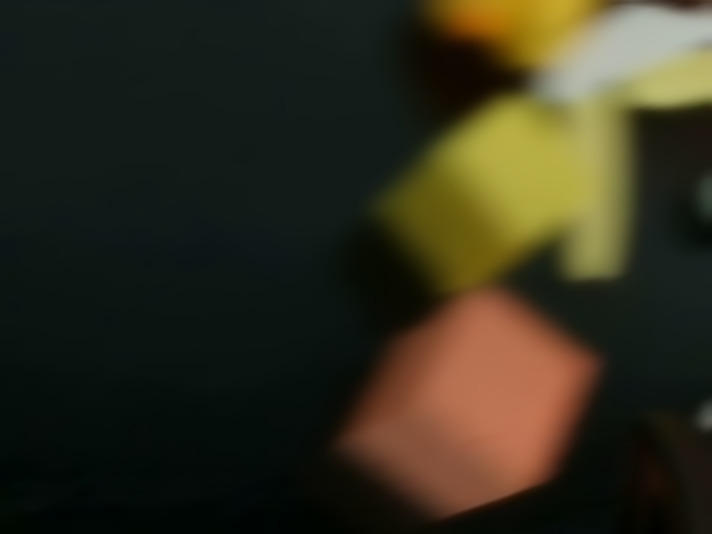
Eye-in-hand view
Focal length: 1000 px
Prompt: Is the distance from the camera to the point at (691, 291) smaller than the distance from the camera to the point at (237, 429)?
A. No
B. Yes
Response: A.

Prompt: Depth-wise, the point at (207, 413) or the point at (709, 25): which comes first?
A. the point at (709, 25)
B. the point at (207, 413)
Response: B.

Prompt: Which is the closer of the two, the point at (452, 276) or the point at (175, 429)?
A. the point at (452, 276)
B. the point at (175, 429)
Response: B.

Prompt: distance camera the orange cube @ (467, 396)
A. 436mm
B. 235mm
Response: B.

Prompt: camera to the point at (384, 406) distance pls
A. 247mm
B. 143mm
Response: A.

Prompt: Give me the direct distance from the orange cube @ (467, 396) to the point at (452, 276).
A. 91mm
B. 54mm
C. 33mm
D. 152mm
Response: B.

